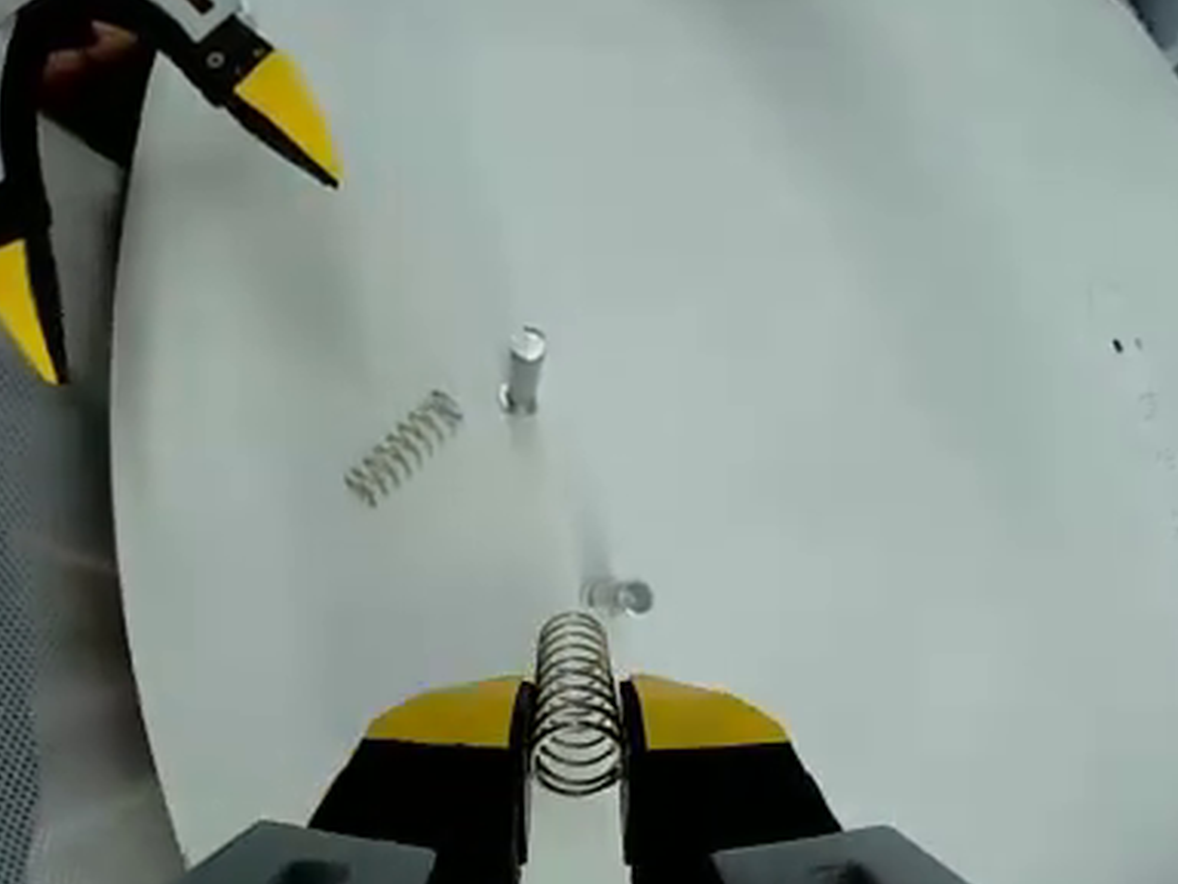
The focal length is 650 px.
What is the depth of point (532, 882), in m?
0.201
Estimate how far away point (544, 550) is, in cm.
24.6
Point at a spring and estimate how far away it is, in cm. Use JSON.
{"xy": [437, 418], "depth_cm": 25.8}
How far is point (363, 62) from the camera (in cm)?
31.7
